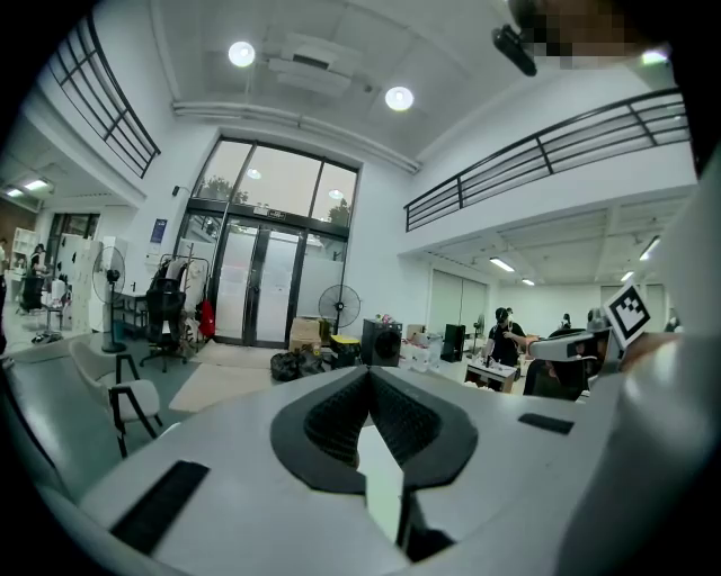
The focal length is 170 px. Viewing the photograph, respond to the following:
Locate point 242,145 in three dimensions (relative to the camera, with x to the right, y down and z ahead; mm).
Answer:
(-2780, -3153, 2691)

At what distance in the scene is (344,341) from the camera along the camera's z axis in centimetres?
256.4

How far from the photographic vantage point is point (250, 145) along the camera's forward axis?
9.087ft

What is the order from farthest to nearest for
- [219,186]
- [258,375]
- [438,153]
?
[438,153]
[219,186]
[258,375]

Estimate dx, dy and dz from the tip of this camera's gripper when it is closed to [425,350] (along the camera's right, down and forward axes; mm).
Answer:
(1126, 1207, 2901)

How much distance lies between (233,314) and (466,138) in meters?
5.71

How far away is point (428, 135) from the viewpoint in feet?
9.79

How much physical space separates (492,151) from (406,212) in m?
2.37

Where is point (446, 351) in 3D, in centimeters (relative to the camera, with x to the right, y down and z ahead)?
(218.7, 182.0, 415.7)

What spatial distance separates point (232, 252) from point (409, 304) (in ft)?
12.89

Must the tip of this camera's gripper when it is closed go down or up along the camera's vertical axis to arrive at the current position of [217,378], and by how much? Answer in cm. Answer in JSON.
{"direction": "down", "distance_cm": 110.2}

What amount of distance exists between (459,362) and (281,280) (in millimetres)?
4633

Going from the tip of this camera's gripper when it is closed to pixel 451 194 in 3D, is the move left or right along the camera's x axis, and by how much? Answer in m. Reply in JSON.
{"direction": "right", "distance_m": 1.612}

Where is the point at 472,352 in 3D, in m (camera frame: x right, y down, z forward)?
(3.370, 2.162, 4.630)

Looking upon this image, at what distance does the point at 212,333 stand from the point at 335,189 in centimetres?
385.9

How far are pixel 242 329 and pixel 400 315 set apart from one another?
3.30 meters

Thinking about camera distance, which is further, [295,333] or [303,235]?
[303,235]

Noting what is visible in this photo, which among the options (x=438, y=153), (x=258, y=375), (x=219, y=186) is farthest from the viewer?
(x=438, y=153)

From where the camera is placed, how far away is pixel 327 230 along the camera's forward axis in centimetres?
344.1

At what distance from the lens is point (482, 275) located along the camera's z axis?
17.545ft

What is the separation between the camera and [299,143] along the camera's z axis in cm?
302.5

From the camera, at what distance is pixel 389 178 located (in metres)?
3.90

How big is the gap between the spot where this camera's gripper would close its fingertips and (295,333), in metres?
2.93

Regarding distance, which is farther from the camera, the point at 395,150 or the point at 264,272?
the point at 395,150

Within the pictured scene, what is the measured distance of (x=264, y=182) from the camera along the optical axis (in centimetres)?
294.9

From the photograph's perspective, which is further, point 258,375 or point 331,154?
point 331,154

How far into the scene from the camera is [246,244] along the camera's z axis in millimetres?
2805
